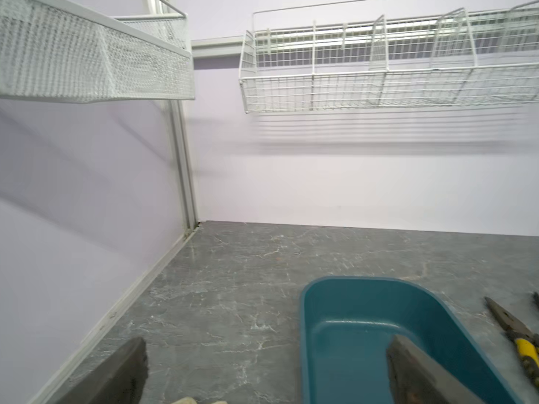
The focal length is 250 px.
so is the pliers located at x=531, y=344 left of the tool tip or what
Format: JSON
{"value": false}

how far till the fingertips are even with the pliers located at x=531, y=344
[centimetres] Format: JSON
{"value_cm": 13.0}

